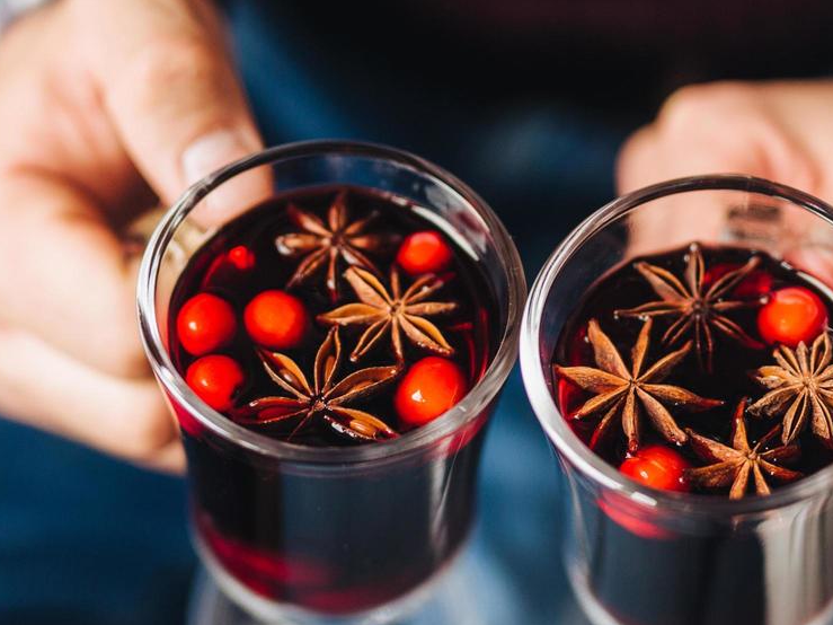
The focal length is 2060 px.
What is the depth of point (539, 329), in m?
0.402
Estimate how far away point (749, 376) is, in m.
0.408
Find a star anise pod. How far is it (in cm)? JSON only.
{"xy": [632, 387], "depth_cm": 40.6}
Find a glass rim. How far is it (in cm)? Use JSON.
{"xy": [703, 501], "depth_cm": 37.7}
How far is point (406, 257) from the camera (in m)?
0.425
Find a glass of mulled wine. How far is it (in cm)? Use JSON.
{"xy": [715, 468], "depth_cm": 39.8}
